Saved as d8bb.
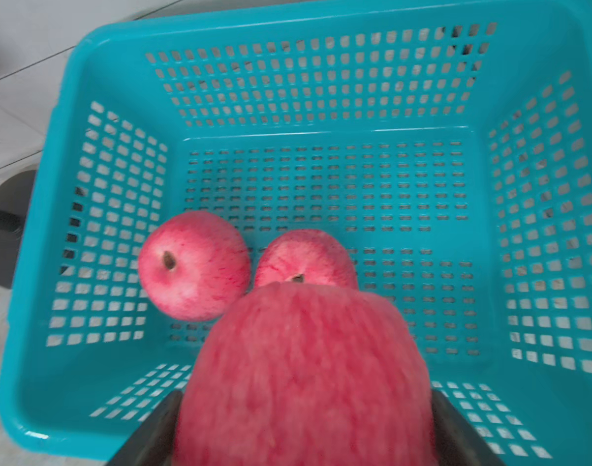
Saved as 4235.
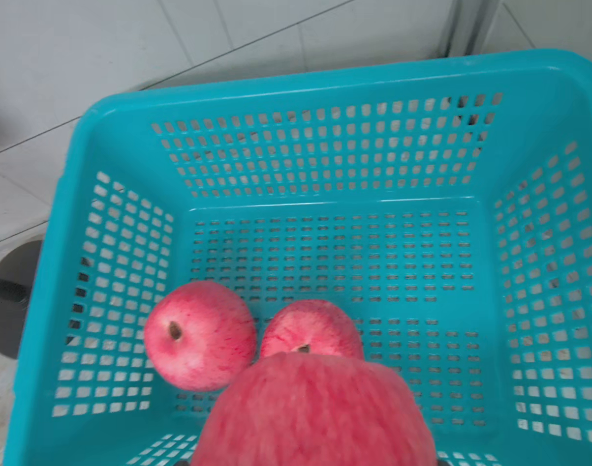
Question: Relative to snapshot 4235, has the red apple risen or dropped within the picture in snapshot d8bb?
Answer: risen

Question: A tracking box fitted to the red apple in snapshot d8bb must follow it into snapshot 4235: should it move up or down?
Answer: down

